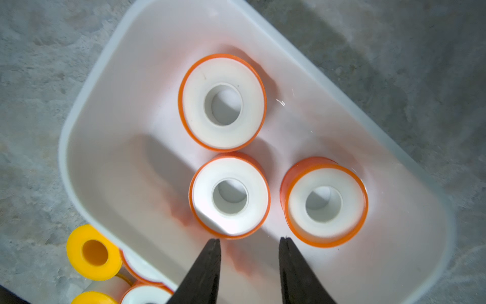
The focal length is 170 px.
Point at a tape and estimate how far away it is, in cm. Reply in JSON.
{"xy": [323, 192], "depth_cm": 16.2}
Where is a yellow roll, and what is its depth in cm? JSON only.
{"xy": [93, 254], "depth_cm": 17.5}
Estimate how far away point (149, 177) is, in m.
0.167
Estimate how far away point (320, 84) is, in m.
0.094
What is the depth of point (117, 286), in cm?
18.9
